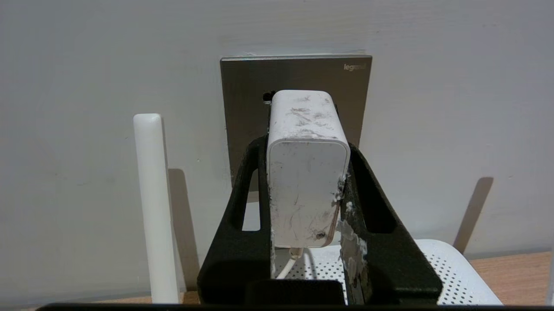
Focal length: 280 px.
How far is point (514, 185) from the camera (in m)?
0.228
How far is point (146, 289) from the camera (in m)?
0.234
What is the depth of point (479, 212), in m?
0.238
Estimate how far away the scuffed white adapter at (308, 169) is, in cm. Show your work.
Actual size ≈ 2.9 cm
Opposite edges: (267, 168), (346, 170)
Apparent size = √((346 − 267)² + (170 − 168)²) = 79 px
Distance = focal length × actual size ÷ apparent size = 280 × 2.9 ÷ 79 = 10.3 cm
